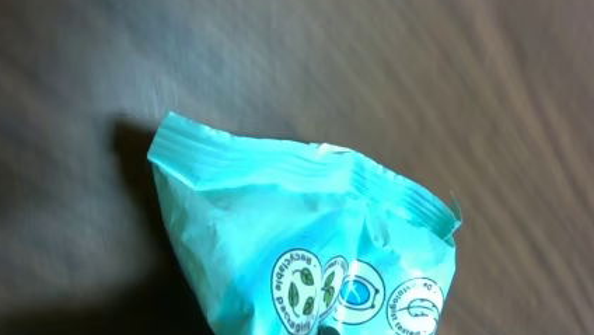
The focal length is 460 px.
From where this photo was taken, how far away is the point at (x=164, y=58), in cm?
9.2
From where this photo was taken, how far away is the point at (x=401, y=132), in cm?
12.7
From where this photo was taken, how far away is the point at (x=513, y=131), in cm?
15.3
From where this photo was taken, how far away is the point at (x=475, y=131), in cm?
14.3
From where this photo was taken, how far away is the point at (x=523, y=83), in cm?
15.2
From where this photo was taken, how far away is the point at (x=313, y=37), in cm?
10.9
